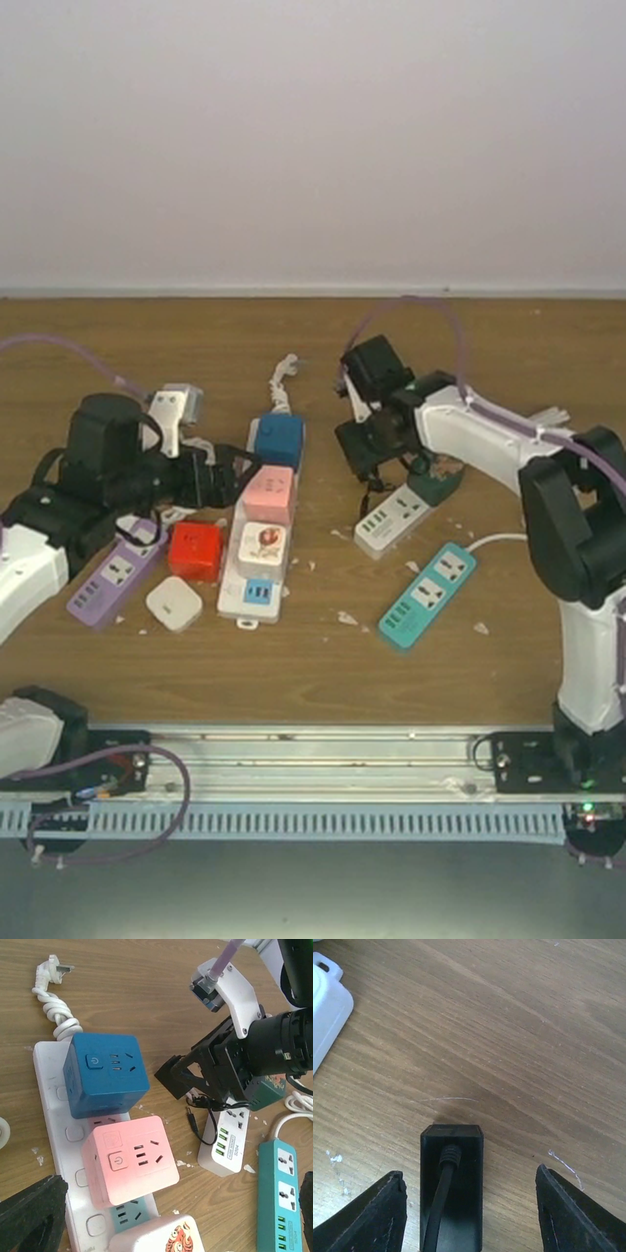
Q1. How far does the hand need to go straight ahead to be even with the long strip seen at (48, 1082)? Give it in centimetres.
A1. About 15.7cm.

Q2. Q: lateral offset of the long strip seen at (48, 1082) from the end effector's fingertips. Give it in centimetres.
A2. 12.9cm to the left.

